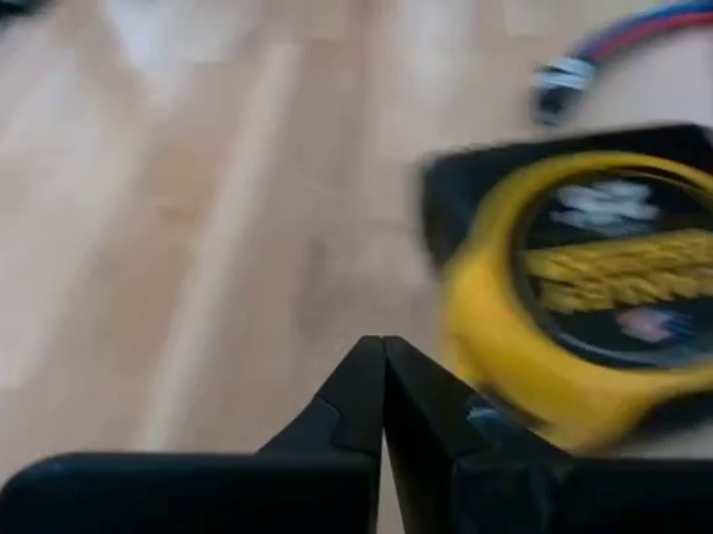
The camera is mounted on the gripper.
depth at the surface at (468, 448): 0.06 m
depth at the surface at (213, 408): 0.15 m
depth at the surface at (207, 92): 0.25 m
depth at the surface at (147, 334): 0.17 m
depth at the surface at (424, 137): 0.22 m
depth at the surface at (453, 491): 0.06 m
